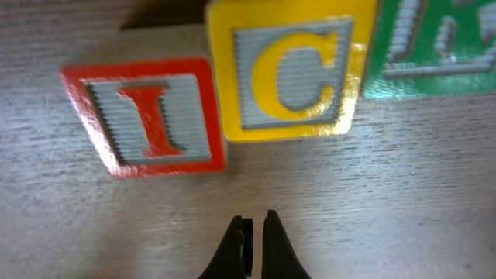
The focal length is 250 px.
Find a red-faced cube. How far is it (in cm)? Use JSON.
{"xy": [138, 84], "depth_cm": 5.0}
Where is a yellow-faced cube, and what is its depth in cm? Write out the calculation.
Location: (290, 43)
Edges: (215, 70), (363, 70)
Size in the image = 363 - 215 = 148 px
True size ≈ 3.0 cm
Depth = focal length * true size / size in the image = 250 * 3.0 / 148 = 5.1 cm
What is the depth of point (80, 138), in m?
0.093
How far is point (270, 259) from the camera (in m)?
0.066
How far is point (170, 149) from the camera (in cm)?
6.1
